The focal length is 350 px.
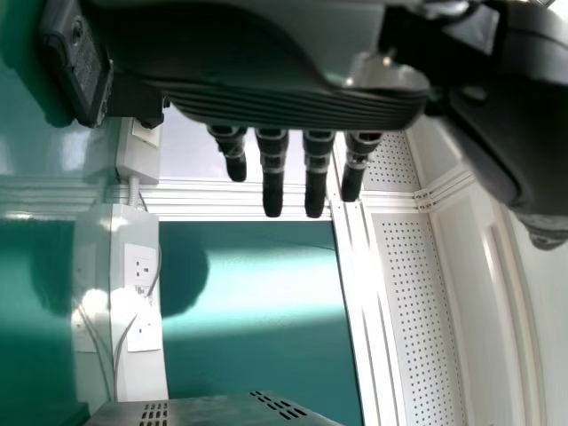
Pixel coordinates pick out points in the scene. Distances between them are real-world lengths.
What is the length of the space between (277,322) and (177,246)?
222 mm

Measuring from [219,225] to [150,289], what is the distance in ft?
0.583

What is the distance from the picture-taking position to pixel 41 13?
152 mm

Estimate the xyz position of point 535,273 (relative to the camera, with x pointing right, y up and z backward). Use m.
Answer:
(0.499, -0.146, -0.611)

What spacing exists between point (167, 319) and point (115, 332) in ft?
0.375

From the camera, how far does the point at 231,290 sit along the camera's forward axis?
59.6cm

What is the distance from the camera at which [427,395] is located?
68.7 centimetres

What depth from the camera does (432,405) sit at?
0.686 m

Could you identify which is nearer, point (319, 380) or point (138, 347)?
point (138, 347)

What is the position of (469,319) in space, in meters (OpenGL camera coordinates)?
(0.414, -0.273, -0.736)

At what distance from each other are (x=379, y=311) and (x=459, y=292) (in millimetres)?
228

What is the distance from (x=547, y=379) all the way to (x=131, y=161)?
91.4 cm

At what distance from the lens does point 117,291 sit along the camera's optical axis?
1.458 ft

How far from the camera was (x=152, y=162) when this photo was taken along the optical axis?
1.851ft

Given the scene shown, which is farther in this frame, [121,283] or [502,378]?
[502,378]

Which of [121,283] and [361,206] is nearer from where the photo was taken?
[121,283]

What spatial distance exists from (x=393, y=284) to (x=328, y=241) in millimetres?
177

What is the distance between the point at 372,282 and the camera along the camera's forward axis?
713 mm

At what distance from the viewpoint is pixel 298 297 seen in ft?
2.120

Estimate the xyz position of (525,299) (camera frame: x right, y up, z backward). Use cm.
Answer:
(48.9, -20.4, -62.5)

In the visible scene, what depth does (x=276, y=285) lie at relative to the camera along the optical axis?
0.635m
